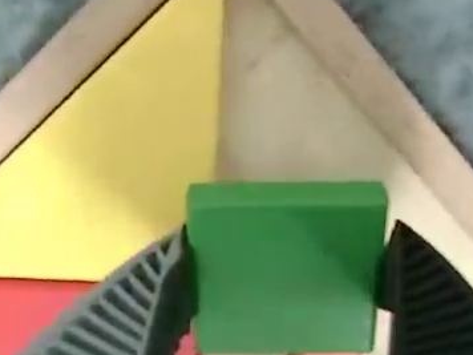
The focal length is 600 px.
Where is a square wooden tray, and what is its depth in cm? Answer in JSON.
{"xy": [399, 117], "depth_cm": 11.8}
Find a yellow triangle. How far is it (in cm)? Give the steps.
Location: (98, 169)
Edges: (57, 108), (172, 227)
Apparent size = √((172 - 57)² + (227 - 108)²) = 165 px
Actual size ≈ 3.2 cm
Distance from the camera = focal length · actual size / apparent size = 600 · 3.2 / 165 = 11.6 cm
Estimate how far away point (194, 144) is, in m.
0.119
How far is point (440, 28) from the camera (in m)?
0.120
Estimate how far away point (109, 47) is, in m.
0.113
